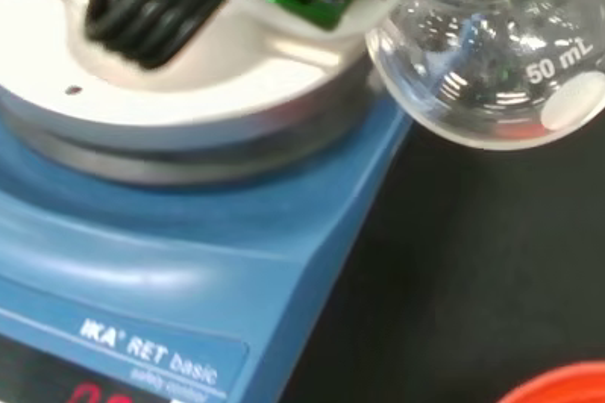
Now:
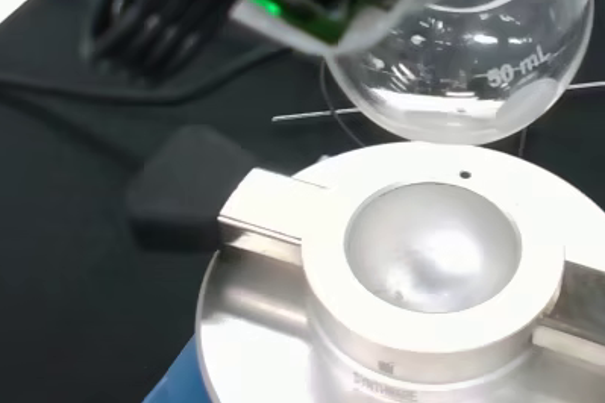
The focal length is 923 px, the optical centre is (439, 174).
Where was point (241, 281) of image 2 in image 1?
out of view
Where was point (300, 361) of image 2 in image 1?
[51, 12]
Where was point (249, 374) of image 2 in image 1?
out of view
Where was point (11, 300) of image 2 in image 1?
out of view
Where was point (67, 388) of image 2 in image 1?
out of view
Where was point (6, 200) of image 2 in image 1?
out of view
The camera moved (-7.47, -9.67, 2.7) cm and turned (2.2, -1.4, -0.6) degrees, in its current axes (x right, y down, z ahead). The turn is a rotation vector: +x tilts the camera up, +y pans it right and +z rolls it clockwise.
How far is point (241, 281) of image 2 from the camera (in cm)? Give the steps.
In image 1: out of view, so can't triangulate
Depth ≈ 29.3 cm
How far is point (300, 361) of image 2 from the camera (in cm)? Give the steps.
In image 1: (51, 12)
Lens distortion: small
Without the rotation = (51, 12) rotated by (-2.2, 1.4, 0.6) degrees = (81, 46)
Parallax in y = 46 − 361 = -315 px
Pixels from centre = 46 − 174 = -128 px
Depth = (focal length × move down − pixels from centre × move ahead) ÷ parallax = (923 × (-9.67) − (-128) × 2.7) ÷ (-315) = (-8925.41 − (-345.6)) ÷ (-315) = -8579.81 ÷ (-315) = 27.2 cm
